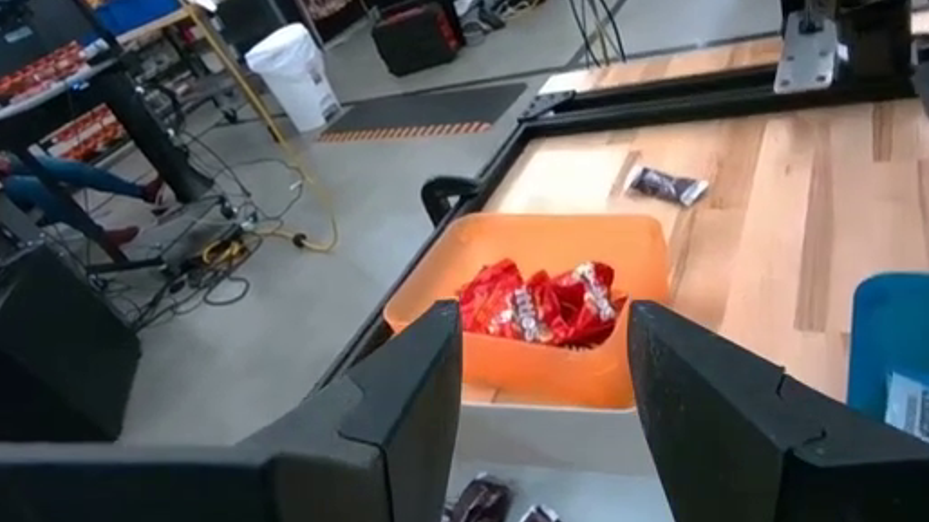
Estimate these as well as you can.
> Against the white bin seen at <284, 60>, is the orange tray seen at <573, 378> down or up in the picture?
down
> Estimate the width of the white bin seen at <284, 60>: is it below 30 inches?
Yes
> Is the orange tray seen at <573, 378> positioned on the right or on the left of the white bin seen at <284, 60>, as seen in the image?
right
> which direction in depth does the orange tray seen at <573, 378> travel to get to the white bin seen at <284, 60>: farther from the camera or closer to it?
farther
